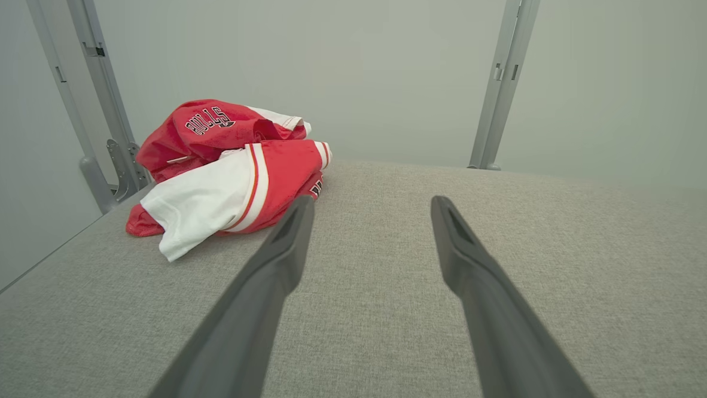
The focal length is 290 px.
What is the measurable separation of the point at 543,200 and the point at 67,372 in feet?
1.613

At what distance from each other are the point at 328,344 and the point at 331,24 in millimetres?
591

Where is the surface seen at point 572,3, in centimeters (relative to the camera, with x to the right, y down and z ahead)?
(42.4, -37.9, 52.7)

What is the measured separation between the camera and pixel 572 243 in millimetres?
305

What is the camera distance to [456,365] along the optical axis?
0.654 ft

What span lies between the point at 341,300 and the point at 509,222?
0.721 ft

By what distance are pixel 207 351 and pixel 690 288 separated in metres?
0.419

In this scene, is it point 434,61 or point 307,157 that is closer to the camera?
point 307,157

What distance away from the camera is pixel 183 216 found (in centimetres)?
28.0

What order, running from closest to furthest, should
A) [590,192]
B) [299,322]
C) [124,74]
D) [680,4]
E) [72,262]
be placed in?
[299,322]
[72,262]
[590,192]
[680,4]
[124,74]

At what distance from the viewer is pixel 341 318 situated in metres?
0.226

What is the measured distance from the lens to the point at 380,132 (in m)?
0.694

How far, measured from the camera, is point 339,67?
2.057 feet

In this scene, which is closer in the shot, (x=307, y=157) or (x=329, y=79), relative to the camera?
(x=307, y=157)

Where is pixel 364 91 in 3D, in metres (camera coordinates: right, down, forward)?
(0.025, -0.240, 0.648)

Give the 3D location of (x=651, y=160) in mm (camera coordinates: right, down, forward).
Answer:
(727, -95, 664)

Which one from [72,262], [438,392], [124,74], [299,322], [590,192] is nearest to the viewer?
[438,392]

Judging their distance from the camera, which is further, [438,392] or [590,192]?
[590,192]

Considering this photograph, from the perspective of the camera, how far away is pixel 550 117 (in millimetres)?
641

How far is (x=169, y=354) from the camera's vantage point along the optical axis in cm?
20.3

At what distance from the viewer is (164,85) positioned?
0.683 m

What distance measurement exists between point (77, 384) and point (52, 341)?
48 mm

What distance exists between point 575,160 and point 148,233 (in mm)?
853
